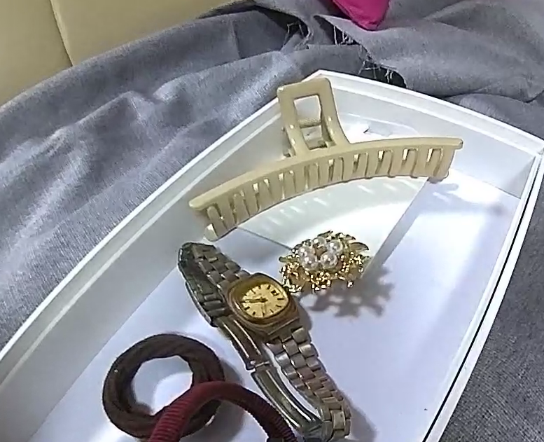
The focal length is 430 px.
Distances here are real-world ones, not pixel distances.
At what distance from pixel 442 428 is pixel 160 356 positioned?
107 mm

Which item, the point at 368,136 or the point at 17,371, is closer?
the point at 17,371

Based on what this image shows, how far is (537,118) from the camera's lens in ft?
1.05

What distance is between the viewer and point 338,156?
19.5 centimetres

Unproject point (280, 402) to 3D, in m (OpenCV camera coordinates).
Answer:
(0.003, 0.061, 0.137)

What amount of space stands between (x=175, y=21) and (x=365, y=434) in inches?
13.93

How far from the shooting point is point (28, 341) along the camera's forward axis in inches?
5.37

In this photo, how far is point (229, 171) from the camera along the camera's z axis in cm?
20.3

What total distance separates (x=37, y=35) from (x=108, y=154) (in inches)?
5.91

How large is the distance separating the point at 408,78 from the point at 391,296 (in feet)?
0.71

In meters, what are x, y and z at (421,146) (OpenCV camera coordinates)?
(0.068, -0.038, 0.194)

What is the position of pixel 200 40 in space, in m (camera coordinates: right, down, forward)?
(-0.060, -0.158, 0.344)

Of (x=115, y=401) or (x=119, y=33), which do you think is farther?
(x=119, y=33)

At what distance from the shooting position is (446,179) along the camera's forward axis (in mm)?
218

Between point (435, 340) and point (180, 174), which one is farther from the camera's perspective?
point (180, 174)

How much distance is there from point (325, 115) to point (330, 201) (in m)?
0.04

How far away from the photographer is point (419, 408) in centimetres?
13.3

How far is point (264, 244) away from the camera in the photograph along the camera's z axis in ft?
0.64

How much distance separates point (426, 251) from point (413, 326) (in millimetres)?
42

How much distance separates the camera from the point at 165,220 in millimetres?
180

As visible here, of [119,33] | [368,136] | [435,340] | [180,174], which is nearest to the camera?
[435,340]

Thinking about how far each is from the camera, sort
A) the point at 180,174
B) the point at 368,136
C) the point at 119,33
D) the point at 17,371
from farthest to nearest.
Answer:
1. the point at 119,33
2. the point at 368,136
3. the point at 180,174
4. the point at 17,371

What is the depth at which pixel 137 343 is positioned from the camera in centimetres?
15.9
